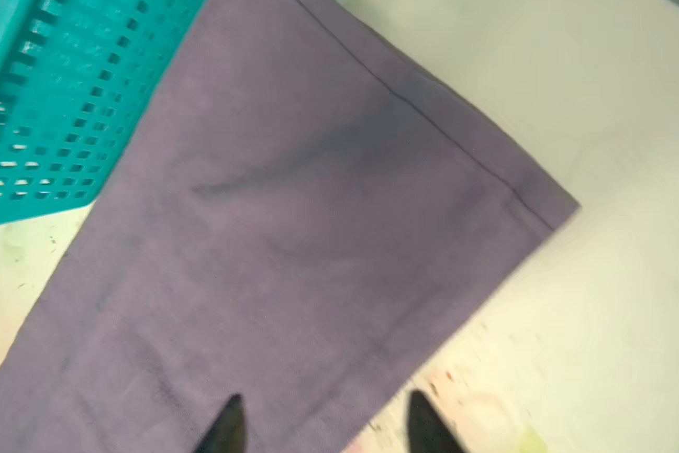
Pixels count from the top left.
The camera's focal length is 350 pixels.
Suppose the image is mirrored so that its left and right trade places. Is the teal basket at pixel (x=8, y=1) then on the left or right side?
right

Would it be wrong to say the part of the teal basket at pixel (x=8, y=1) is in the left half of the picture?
no

